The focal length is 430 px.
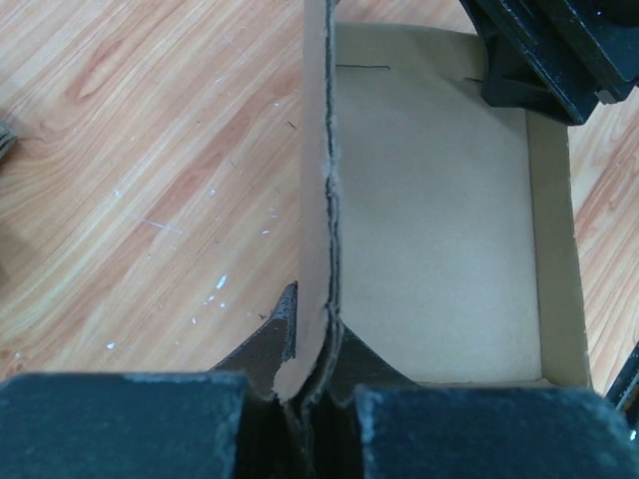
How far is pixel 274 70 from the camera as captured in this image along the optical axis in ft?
0.907

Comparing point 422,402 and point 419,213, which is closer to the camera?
point 422,402

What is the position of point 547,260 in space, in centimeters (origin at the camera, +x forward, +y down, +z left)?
(24.5, 1.2, -12.9)

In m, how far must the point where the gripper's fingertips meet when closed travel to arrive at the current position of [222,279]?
0.110

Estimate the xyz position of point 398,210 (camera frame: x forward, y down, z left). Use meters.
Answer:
(0.251, -0.017, -0.046)

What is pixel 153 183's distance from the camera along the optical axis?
0.256 m

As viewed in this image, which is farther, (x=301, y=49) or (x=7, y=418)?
(x=301, y=49)

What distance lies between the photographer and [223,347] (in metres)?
0.238

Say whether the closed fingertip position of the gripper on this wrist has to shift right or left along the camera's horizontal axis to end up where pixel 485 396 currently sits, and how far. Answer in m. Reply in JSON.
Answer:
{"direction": "right", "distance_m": 0.018}

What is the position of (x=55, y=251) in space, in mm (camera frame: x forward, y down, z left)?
(245, 7, 153)

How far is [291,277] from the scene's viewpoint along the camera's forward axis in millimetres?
248

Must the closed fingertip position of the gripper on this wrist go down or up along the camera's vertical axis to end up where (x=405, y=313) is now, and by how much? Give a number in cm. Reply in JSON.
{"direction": "down", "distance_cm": 2.2}

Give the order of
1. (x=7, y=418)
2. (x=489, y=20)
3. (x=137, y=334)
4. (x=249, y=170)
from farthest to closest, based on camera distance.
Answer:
(x=249, y=170)
(x=137, y=334)
(x=489, y=20)
(x=7, y=418)

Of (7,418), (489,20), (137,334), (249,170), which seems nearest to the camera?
(7,418)

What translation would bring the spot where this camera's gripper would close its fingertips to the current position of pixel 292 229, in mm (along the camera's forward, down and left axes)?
(106, -25, 12)

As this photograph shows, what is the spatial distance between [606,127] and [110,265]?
31.9cm

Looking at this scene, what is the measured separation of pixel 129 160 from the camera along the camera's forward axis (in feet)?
0.849

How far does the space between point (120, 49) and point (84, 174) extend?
0.283ft

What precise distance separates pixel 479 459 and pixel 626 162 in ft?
1.021

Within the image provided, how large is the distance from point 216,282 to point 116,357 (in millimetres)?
68

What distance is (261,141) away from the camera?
26.6 cm

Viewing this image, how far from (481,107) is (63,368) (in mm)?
288

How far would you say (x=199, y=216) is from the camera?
9.99 inches

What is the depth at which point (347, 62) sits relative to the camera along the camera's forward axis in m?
0.265

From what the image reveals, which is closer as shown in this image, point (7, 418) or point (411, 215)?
point (7, 418)

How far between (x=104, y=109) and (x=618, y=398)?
1.152 ft

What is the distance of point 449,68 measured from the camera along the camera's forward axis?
10.58 inches
